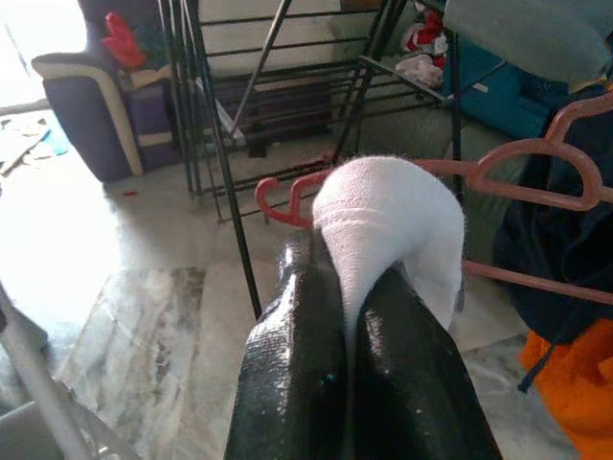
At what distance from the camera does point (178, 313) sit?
3.450 ft

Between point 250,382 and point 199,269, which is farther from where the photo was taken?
point 199,269

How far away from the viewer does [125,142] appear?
1.418 m

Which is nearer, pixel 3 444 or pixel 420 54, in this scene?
pixel 3 444

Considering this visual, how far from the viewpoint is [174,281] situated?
44.97 inches

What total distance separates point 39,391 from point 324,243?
0.429 meters

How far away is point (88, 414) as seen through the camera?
500mm

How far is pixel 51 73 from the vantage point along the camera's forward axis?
121.0 centimetres

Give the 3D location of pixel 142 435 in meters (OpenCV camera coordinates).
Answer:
(-0.356, 0.434, 0.813)

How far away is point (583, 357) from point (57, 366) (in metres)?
1.115

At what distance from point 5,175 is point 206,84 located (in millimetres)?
1306

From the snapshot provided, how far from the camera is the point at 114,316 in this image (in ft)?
3.415

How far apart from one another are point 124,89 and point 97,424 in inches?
47.03

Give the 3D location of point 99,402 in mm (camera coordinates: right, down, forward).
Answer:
(-476, 386, 865)

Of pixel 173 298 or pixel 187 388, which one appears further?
pixel 173 298

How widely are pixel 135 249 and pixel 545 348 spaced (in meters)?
1.144

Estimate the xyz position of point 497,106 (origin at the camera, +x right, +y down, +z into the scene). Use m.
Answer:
(0.452, -0.299, 0.938)

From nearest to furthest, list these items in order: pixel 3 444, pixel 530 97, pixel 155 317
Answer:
pixel 3 444, pixel 530 97, pixel 155 317

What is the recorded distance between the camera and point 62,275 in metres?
1.148

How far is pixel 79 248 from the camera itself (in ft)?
4.056

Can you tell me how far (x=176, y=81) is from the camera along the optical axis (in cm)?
98.0

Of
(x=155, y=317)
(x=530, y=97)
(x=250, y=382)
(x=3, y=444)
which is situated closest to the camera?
(x=250, y=382)

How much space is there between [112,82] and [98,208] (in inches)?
17.36
